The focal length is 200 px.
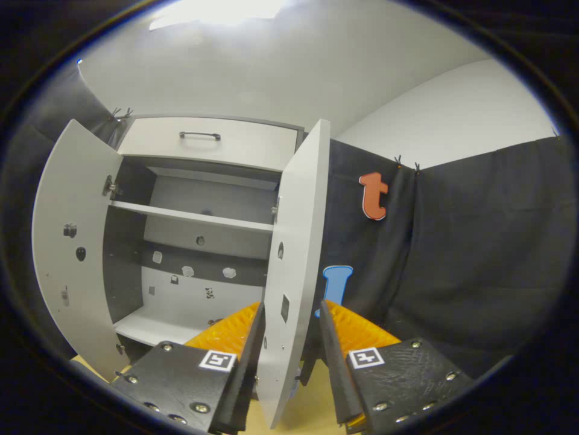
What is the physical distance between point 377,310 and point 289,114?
2284 mm

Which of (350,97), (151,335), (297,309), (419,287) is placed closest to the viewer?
(297,309)

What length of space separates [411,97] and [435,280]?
5.677ft

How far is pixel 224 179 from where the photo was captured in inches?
24.21

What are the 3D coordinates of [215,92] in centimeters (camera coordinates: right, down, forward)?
(-77.3, -149.2, 151.8)

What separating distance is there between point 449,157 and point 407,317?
42.32 inches

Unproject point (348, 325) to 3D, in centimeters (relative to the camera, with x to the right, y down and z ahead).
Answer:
(3.7, 7.6, 9.9)

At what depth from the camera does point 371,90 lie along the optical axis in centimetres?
138.9

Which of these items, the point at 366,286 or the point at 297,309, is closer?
the point at 297,309

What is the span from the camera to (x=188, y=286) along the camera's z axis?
0.61 metres

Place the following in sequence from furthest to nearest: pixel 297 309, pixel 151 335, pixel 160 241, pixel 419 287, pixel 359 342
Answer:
pixel 419 287 → pixel 160 241 → pixel 151 335 → pixel 297 309 → pixel 359 342

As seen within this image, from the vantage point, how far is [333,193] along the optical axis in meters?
0.81

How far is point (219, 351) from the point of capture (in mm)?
65

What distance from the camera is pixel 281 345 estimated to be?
21.3 cm

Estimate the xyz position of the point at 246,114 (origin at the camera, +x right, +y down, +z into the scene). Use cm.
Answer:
(-51.6, -140.1, 197.9)

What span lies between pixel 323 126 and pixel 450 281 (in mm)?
896

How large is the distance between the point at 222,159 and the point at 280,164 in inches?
5.56

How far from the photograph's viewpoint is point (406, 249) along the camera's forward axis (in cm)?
85.3

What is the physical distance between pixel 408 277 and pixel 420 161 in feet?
2.85

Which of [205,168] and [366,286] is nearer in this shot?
[205,168]

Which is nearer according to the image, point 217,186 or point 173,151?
point 173,151

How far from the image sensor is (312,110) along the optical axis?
1872 mm

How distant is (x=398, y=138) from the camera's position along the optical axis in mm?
1294
